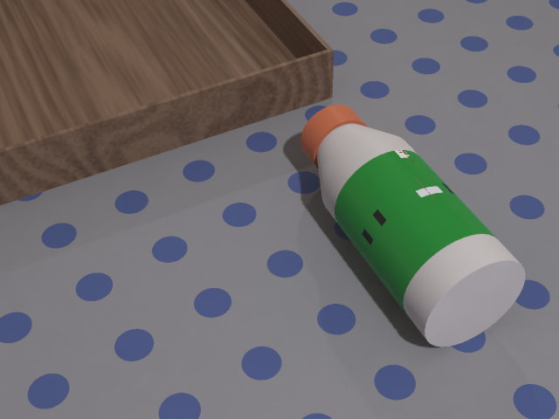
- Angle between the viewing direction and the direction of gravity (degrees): 45
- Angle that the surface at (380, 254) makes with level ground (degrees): 75
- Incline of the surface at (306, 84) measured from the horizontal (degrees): 90
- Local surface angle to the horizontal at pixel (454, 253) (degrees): 15
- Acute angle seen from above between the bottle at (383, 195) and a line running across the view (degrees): 64
